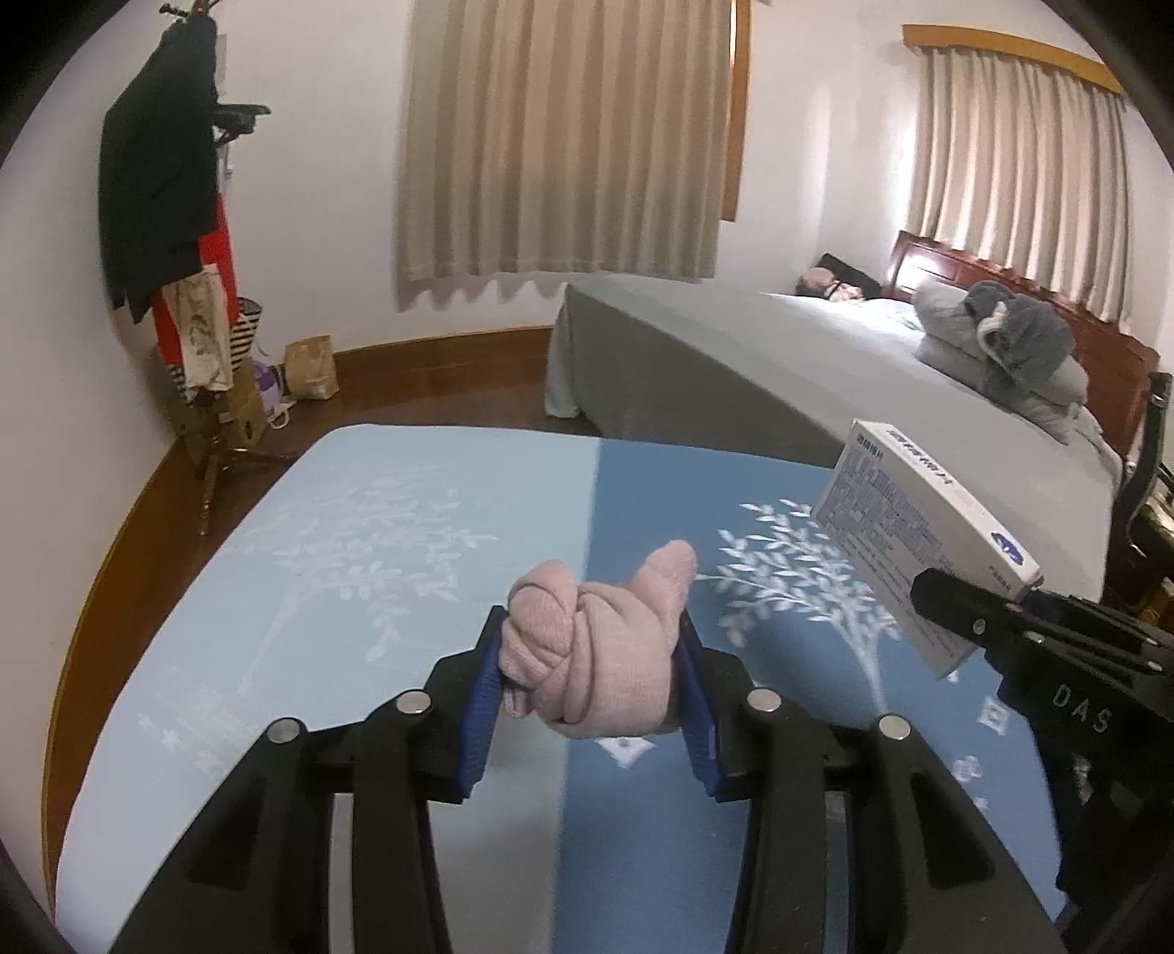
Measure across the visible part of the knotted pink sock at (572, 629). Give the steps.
Real span ≈ 3.9 cm
Edge pixels: (509, 618), (673, 647)
Span in pixels = √((673 - 509)² + (647 - 618)²) = 167 px
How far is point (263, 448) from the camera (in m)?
1.31
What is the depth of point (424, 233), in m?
1.50
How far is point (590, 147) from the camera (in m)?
1.49
